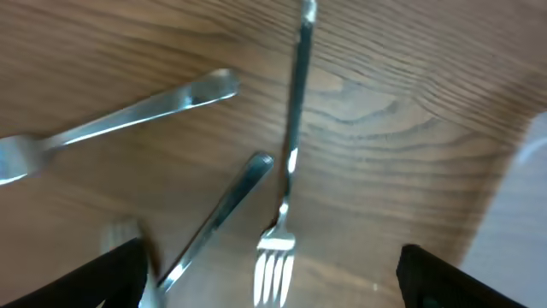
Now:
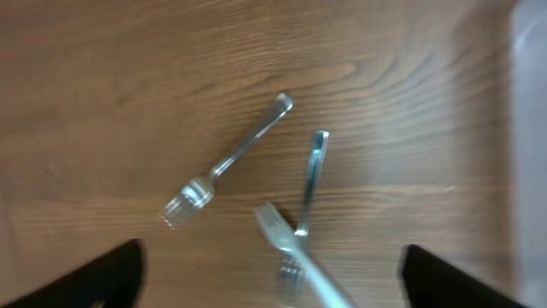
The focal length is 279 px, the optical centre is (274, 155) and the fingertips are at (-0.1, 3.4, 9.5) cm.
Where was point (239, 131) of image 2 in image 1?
[132, 93]
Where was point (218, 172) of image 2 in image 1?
[65, 142]
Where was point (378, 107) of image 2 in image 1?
[344, 154]
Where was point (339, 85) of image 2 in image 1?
[310, 101]
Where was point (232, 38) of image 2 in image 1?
out of view
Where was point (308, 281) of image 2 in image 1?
out of view
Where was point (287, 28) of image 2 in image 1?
out of view
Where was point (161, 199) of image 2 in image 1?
out of view
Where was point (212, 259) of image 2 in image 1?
out of view
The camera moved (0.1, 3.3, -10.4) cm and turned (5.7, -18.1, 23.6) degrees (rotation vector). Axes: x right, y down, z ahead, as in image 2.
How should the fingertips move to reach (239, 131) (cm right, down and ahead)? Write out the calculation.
Same point in image 1: (132, 93)
Lens distortion: small
Corrected for the turn = (132, 93) rotated by (-5.7, 18.1, -23.6) degrees = (223, 164)
Disparity in y = 164 - 131 = 33 px
Pixels from centre = 164 - 155 = 9 px
Depth = (focal length · move down - pixels from centre · move ahead) / disparity = (279 · 3.3 - 9 · (-10.4)) / 33 = (920.7 - (-93.6)) / 33 = 1014.3 / 33 = 30.7 cm
Right of the camera = (x - centre x) · depth / focal length = (239 - 274) · 30.7 / 279 = -3.9 cm
Down from the camera = (y - centre y) · depth / focal length = (131 - 155) · 30.7 / 279 = -2.6 cm
Offset = (right, down, depth) - fingertips = (-3.9, -2.6, 30.7) - (-0.1, 3.4, 9.5) = (-3.8, -6.0, 21.2) cm
Between the fingers? no
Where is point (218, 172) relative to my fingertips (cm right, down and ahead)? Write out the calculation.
Same point in image 1: (65, 142)
Lens distortion: small
Corrected for the turn = (65, 142) rotated by (-5.7, 18.1, -23.6) degrees = (191, 226)
Disparity in y = 226 - 172 = 54 px
Pixels from centre = 226 - 155 = 71 px
Depth = (focal length · move down - pixels from centre · move ahead) / disparity = (279 · 3.3 - 71 · (-10.4)) / 54 = (920.7 - (-738.4)) / 54 = 1659.1 / 54 = 30.7 cm
Right of the camera = (x - centre x) · depth / focal length = (218 - 274) · 30.7 / 279 = -6.2 cm
Down from the camera = (y - centre y) · depth / focal length = (172 - 155) · 30.7 / 279 = 1.9 cm
Offset = (right, down, depth) - fingertips = (-6.2, 1.9, 30.7) - (-0.1, 3.4, 9.5) = (-6.1, -1.5, 21.2) cm
Between the fingers? no
